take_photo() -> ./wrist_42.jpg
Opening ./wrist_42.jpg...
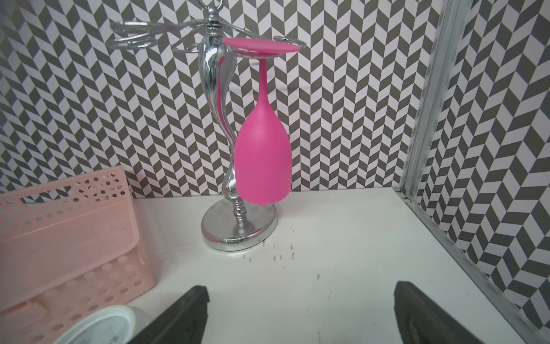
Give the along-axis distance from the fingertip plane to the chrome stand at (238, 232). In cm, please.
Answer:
19.9
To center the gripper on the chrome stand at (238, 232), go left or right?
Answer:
left
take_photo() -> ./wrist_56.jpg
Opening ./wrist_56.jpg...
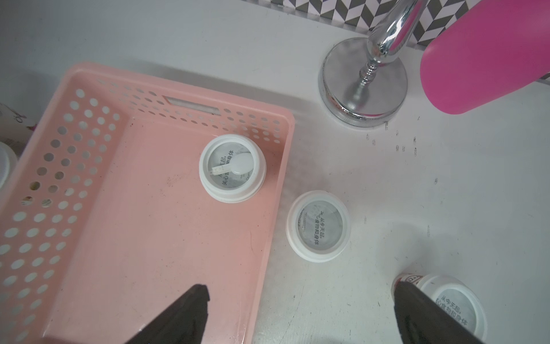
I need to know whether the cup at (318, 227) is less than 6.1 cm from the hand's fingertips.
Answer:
no
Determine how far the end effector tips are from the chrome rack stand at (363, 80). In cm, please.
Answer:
32.2
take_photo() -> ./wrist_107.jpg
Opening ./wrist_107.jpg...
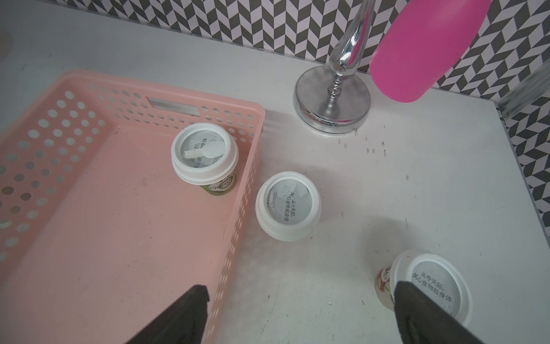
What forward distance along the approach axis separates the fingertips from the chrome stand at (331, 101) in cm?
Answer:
31.7
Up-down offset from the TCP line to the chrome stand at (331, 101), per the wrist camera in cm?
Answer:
up: 4.9
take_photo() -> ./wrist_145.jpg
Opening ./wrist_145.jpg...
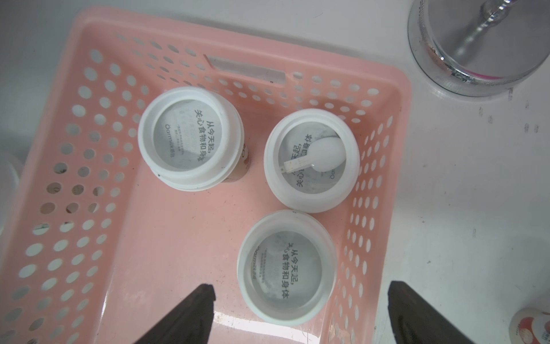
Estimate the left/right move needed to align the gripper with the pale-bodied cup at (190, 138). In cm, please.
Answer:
left: 7.6
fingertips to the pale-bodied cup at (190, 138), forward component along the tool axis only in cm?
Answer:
7.6
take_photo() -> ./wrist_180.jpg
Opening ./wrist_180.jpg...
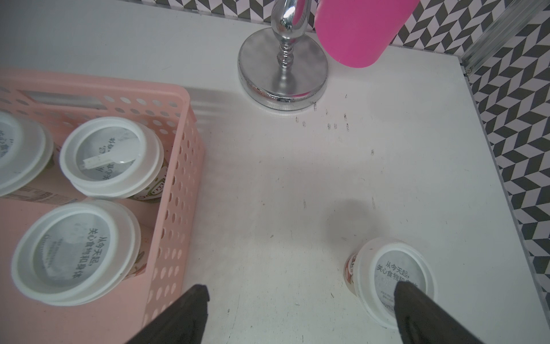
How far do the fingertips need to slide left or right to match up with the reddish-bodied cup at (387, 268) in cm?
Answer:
right: 8.9
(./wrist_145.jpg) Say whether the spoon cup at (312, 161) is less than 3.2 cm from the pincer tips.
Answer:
no
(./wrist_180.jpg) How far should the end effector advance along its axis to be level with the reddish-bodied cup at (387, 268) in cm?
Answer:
6.6
